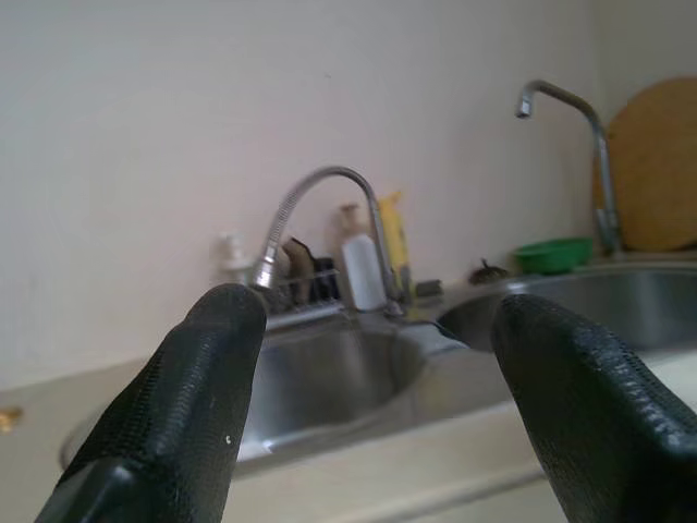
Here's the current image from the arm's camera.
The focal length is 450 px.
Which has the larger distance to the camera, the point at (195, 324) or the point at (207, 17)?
The point at (207, 17)
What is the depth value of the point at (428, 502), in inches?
10.1 inches
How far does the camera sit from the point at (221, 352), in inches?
2.8 inches
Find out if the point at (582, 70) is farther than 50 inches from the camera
No
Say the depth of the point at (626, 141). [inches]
32.3 inches
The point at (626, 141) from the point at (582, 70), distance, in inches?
6.9 inches
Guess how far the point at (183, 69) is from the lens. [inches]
31.8 inches
